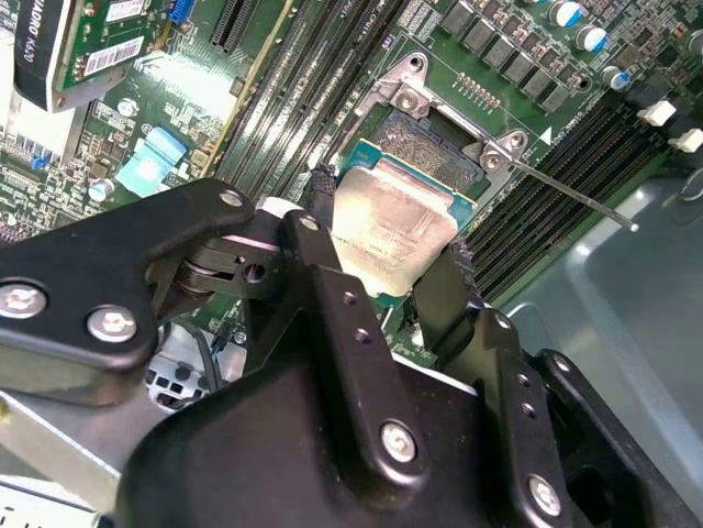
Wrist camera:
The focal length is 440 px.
<question>What's the spatial distance between the surface at <650, 15> and the cpu at <390, 227>, in cm? Just the number.</question>
<answer>12.8</answer>
<question>how much deeper in the frame is the cpu at <390, 227> than the surface at <566, 402>
I need it in cm. Just the number.</question>
<answer>4.1</answer>
<question>Along the optical axis, what's the offset from the surface at <650, 15> to the surface at <202, 310>, in cm? Just the number.</question>
<answer>9.5</answer>
